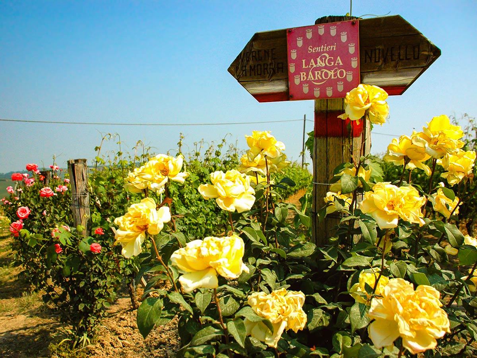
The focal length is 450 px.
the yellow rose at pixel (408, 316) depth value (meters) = 0.586
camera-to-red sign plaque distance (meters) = 1.028
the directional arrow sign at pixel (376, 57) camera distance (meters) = 0.992
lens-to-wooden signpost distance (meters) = 1.025
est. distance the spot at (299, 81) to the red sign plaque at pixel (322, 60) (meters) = 0.069
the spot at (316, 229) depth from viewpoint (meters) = 1.113
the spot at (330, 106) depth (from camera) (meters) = 1.070
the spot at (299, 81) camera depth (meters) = 1.054
